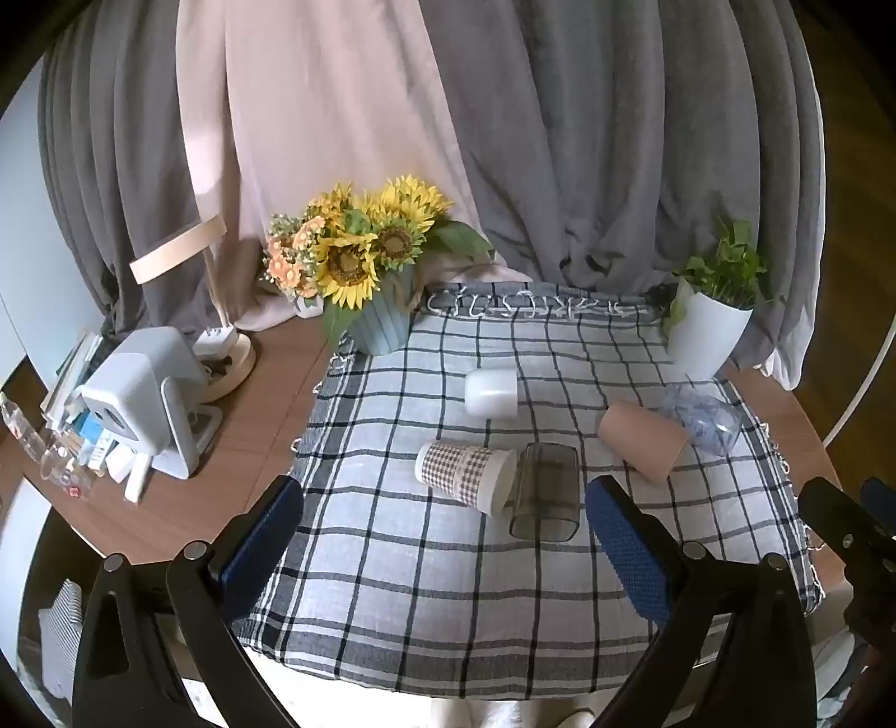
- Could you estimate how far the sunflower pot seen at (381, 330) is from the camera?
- 53.6 cm
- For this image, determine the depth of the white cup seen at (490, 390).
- 41.8 cm
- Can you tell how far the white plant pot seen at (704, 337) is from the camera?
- 42.9 cm
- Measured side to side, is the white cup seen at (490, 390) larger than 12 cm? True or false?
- false
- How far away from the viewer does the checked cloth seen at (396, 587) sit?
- 29.7 cm
